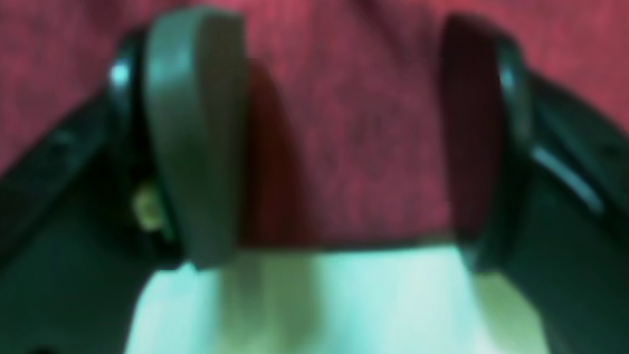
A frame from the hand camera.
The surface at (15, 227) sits 68 mm from the camera.
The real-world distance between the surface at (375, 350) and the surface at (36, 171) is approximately 71 mm.
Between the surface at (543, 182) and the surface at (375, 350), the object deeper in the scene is the surface at (375, 350).
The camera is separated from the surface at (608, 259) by 69 mm.
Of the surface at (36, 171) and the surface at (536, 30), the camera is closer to the surface at (36, 171).
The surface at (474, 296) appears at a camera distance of 118 mm.
